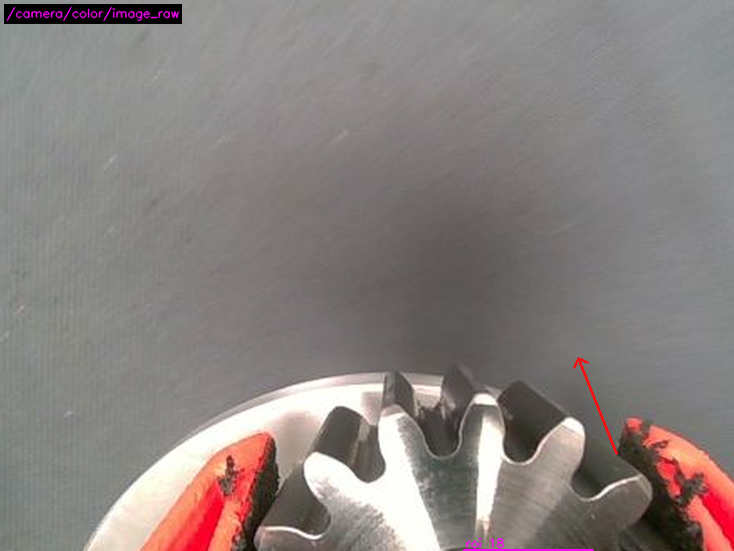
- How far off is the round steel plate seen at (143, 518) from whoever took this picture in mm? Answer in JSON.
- {"answer_mm": 128}
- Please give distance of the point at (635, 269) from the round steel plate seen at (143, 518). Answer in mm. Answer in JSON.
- {"answer_mm": 109}
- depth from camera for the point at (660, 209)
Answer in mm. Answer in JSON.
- {"answer_mm": 123}
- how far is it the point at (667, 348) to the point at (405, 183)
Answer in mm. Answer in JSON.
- {"answer_mm": 62}
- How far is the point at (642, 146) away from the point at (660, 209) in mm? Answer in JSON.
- {"answer_mm": 13}
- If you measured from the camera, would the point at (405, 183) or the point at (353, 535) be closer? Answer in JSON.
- {"answer": "point at (353, 535)"}
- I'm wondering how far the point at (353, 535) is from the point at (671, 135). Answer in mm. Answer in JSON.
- {"answer_mm": 96}
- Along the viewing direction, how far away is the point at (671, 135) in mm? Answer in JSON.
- {"answer_mm": 121}
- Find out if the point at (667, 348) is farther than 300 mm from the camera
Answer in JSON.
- {"answer": false}
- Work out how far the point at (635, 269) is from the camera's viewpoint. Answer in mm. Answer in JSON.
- {"answer_mm": 125}
